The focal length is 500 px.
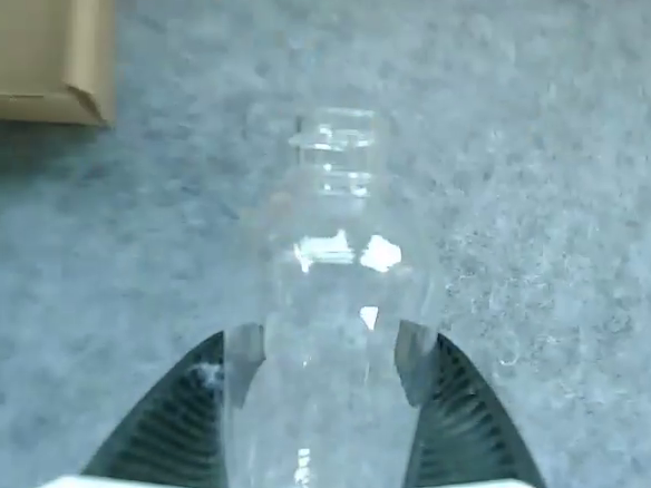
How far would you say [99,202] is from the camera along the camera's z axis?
185 mm

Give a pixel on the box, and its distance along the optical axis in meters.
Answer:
(39, 55), 0.183 meters

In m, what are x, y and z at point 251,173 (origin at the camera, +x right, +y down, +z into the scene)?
(-0.029, -0.027, 0.195)

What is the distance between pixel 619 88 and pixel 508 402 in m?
0.150

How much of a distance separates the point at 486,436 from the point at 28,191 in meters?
0.171

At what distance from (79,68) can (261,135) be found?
6.8 cm

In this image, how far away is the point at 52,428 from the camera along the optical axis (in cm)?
17.9

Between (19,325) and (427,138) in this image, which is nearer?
(19,325)

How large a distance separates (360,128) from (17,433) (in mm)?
167

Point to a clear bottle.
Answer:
[334, 233]

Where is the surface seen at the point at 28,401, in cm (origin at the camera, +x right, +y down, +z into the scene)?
(-10.3, 5.5, 17.8)

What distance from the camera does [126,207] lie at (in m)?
0.187

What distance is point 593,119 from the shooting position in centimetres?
22.3

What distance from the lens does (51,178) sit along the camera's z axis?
183 millimetres

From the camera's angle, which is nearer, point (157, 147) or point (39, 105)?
point (39, 105)

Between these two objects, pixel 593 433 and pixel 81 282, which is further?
pixel 593 433

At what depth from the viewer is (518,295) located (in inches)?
8.26

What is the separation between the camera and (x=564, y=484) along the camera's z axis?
0.213 metres

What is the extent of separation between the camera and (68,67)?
14.6cm
